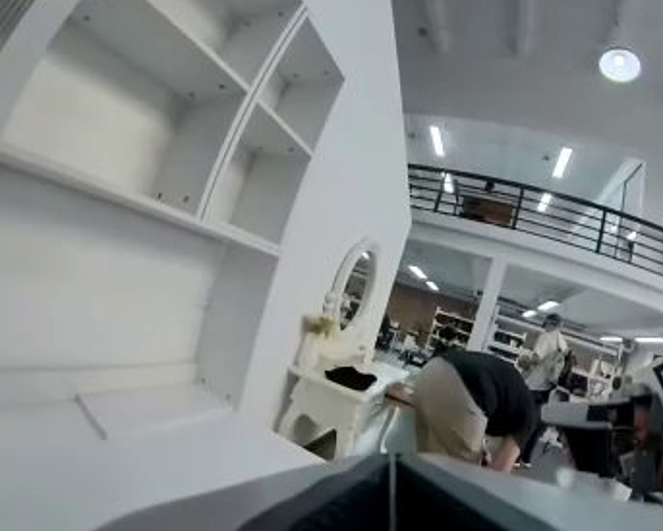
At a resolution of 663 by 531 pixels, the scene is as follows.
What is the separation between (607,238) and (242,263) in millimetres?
5220

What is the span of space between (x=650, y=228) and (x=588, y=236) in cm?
117.5

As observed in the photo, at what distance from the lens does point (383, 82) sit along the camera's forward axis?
5.322ft

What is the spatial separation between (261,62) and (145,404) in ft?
2.984

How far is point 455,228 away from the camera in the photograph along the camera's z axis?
164.58 inches

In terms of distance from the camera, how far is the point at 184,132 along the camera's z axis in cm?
72.8

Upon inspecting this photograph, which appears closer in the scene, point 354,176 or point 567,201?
point 354,176

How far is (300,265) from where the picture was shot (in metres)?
1.405

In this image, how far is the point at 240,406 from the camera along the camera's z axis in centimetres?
84.5

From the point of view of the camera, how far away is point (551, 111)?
3910mm

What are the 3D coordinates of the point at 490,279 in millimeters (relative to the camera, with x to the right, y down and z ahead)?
(2283, 141, 3838)

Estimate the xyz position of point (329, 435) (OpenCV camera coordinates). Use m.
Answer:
(-0.056, 1.394, 2.162)

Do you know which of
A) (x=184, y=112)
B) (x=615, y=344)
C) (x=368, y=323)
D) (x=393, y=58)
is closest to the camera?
(x=184, y=112)

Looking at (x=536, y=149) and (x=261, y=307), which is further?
(x=536, y=149)

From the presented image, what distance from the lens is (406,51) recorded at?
15.788ft

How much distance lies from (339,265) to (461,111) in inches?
183.39

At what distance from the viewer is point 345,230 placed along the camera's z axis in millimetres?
1686

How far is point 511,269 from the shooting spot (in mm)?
4142

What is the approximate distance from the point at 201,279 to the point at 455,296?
4.967 meters

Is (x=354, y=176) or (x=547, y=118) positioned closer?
(x=354, y=176)

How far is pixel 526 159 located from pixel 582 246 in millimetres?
2012

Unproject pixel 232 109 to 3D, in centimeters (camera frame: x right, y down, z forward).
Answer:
(-23.0, -35.9, 65.0)

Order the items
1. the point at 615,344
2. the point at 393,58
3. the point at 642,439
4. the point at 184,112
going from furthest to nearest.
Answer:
the point at 615,344, the point at 393,58, the point at 184,112, the point at 642,439
